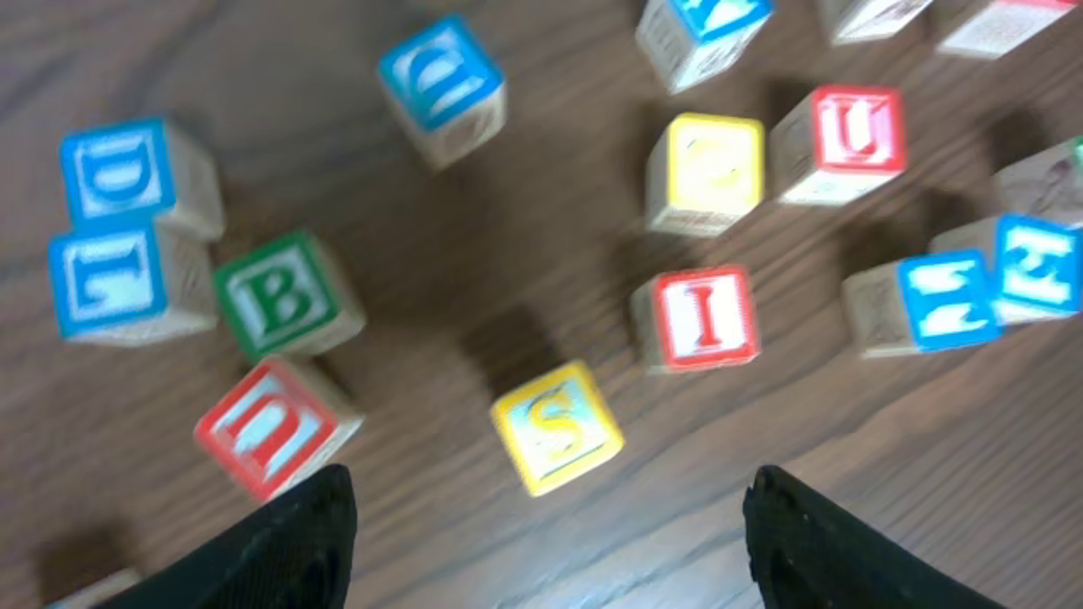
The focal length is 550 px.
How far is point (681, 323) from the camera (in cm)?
17.0
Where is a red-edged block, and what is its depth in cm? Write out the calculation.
Position in the image: (694, 307)
Edges: (688, 270), (702, 369)
Apparent size = √((702 − 688)² + (369 − 270)²) = 100 px
True size ≈ 3.1 cm
Distance = focal length × true size / apparent size = 550 × 3.1 / 100 = 17.1 cm
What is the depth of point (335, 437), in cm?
16.5
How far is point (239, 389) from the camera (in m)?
0.158
